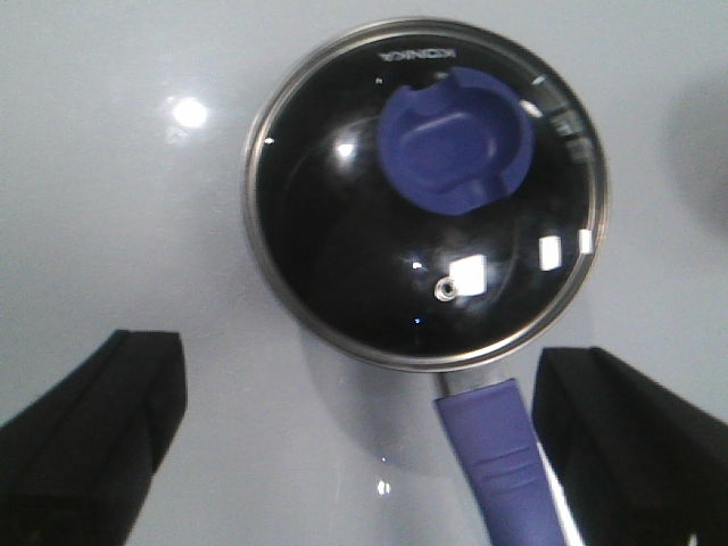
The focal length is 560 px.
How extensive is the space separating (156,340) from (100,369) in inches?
0.43

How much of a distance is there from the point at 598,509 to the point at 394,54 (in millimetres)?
236

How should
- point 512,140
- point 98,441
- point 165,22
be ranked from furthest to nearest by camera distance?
point 165,22 > point 512,140 > point 98,441

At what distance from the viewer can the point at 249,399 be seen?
1.048 feet

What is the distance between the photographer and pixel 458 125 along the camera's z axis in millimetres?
223

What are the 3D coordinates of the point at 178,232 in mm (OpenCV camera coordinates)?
(-113, -9, 338)

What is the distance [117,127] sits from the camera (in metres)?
0.349

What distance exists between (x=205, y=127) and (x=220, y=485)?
8.35 inches

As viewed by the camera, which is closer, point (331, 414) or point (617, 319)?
point (331, 414)

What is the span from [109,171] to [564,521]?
317 mm

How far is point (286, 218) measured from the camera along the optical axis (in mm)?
256

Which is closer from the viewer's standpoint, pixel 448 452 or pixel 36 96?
pixel 448 452

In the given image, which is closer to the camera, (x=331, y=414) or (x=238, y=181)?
(x=331, y=414)

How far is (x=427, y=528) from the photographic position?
1.025ft

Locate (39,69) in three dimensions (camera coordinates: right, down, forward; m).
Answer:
(-0.205, -0.112, 0.354)

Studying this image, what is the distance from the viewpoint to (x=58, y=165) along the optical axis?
34.1 centimetres

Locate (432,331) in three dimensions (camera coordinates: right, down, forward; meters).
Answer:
(0.030, 0.037, 0.244)

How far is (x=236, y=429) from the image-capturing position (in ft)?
1.034

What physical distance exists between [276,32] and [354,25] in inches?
2.04

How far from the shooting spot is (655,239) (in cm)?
36.1

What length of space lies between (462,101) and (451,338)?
0.329ft

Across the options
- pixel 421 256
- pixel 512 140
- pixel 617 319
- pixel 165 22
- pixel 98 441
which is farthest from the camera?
pixel 165 22

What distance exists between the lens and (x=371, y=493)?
1.031ft
